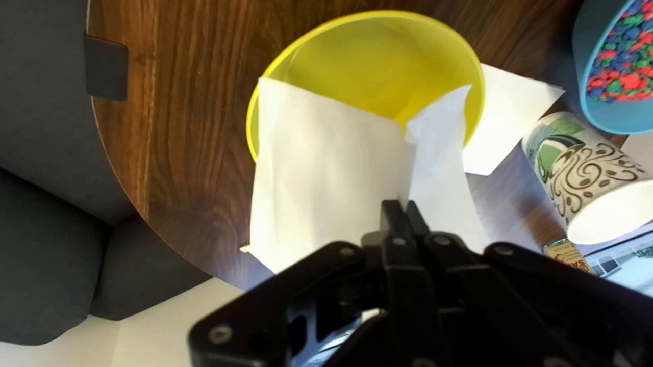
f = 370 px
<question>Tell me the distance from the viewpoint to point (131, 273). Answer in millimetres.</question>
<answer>1317 millimetres</answer>
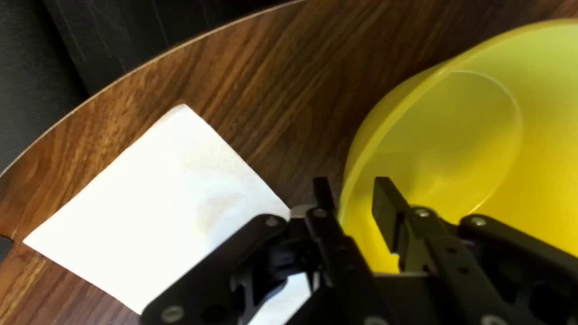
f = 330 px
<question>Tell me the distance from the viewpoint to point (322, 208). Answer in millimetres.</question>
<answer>129 millimetres</answer>
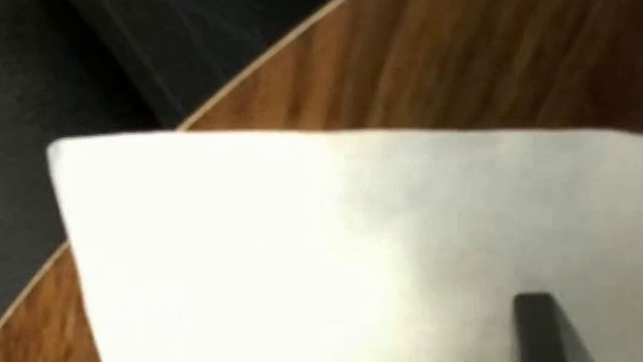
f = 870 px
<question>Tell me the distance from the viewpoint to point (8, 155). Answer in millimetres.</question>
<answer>966 millimetres</answer>
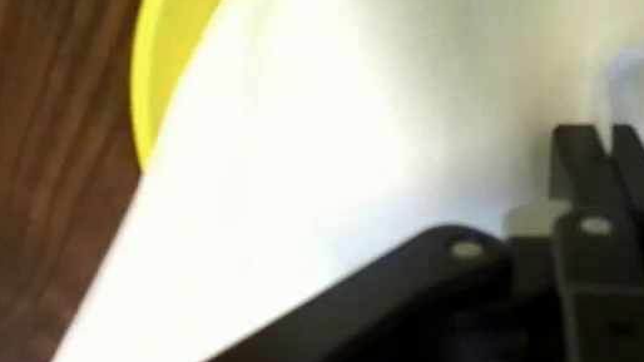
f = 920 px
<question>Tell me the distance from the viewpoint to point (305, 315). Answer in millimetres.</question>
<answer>109 millimetres</answer>
